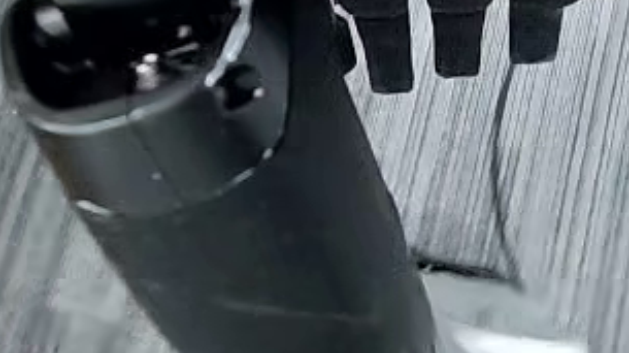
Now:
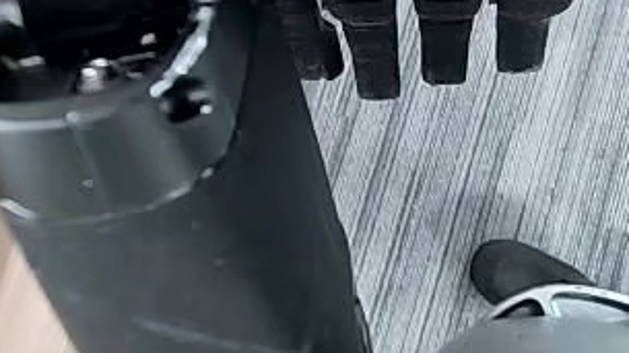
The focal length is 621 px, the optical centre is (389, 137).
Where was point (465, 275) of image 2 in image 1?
hidden
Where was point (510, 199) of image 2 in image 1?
hidden
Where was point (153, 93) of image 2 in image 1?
moved
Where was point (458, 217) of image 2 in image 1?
hidden
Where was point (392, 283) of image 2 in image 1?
hidden
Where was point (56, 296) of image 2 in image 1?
on the gripper
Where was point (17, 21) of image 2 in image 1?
on the gripper
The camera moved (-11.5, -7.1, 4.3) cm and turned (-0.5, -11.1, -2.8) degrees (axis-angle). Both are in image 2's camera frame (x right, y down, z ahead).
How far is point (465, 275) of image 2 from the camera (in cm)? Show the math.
In image 1: hidden, so can't triangulate
Depth ≈ 59.6 cm
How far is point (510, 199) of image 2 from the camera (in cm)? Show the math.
In image 1: hidden, so can't triangulate
Depth ≈ 59.8 cm
